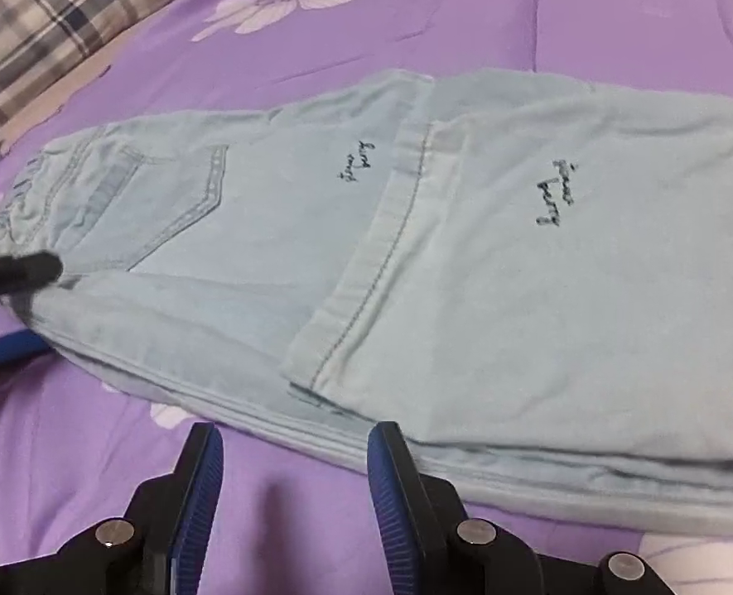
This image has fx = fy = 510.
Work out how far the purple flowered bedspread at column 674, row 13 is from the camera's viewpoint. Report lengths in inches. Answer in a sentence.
Along the camera's viewing axis, the purple flowered bedspread at column 674, row 13 is 11.7 inches out.
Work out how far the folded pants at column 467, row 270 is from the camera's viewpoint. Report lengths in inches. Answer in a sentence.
Along the camera's viewing axis, the folded pants at column 467, row 270 is 7.1 inches out.
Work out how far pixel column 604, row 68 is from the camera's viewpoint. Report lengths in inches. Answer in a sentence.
Along the camera's viewing axis, pixel column 604, row 68 is 10.4 inches out.
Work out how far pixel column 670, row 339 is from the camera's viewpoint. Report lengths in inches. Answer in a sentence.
Along the camera's viewing axis, pixel column 670, row 339 is 5.3 inches out.
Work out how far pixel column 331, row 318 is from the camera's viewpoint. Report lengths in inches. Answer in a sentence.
Along the camera's viewing axis, pixel column 331, row 318 is 7.1 inches out.
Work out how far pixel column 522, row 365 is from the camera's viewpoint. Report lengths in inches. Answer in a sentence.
Along the camera's viewing axis, pixel column 522, row 365 is 5.9 inches out.
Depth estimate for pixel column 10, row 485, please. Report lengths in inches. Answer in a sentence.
From the lens, pixel column 10, row 485 is about 6.5 inches away.
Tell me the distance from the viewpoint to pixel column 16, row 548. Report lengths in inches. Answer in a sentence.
Pixel column 16, row 548 sits 5.7 inches from the camera.
